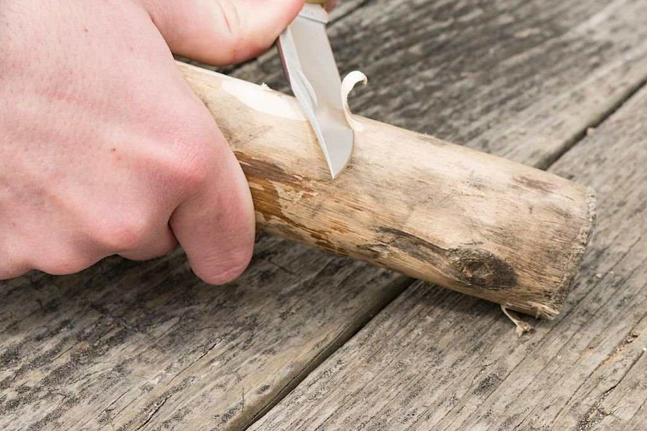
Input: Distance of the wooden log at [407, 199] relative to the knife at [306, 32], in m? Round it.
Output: 0.08 m
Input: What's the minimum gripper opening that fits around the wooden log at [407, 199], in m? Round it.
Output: 0.05 m
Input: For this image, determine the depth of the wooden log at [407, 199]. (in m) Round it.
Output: 0.56 m
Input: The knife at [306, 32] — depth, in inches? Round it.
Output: 24 in
